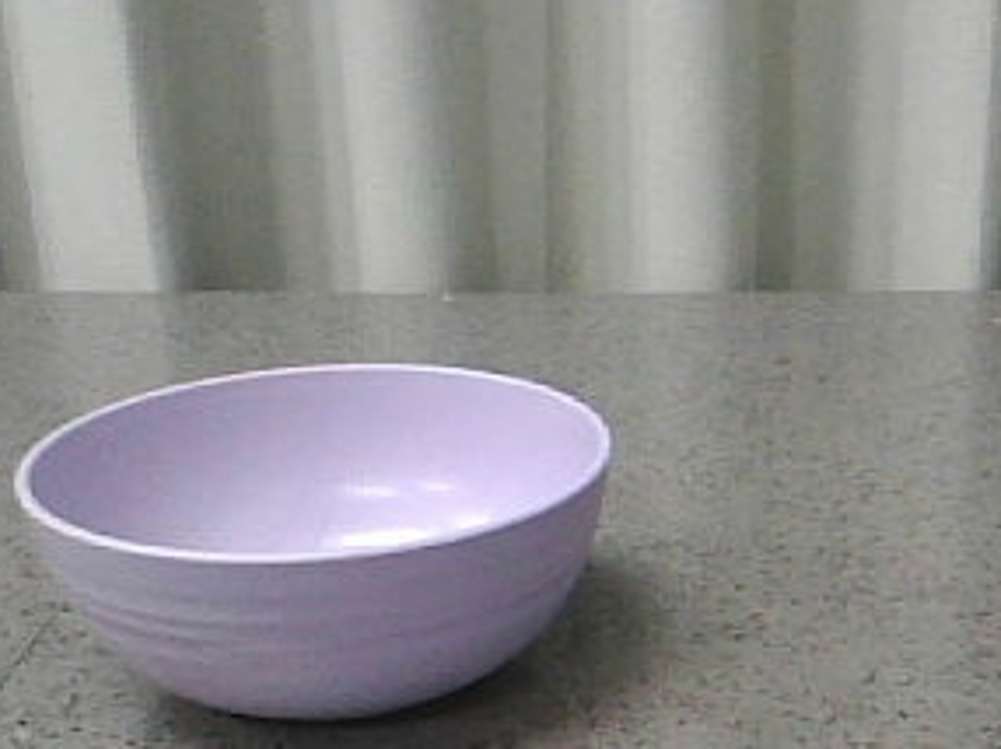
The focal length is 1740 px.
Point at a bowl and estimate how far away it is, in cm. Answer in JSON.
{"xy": [365, 582], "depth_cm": 35.0}
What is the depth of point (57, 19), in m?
0.732
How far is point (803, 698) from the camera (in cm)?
41.5
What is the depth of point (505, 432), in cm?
45.3
